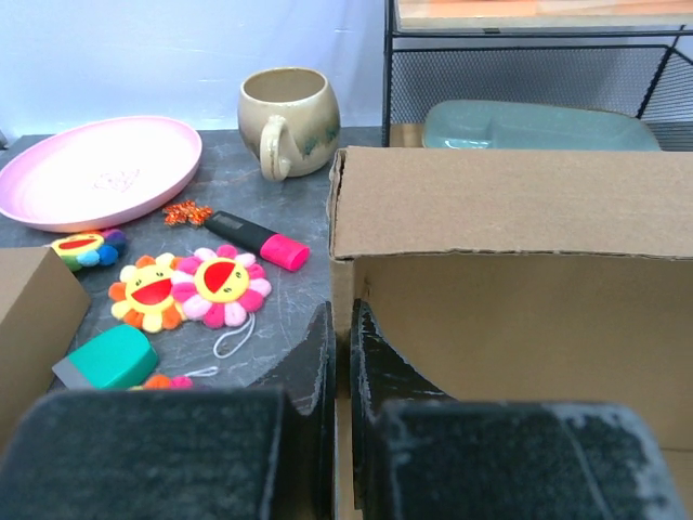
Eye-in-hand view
Q: Width of the pink highlighter please. (in m)
A: 0.024 metres
Q: How far would I have to move to get from the pink plate at (x=97, y=176) to the paper box at (x=525, y=275) in a straight line, in m?
A: 0.448 metres
Q: What distance is the pink plate from the camera at, in m?
A: 0.450 metres
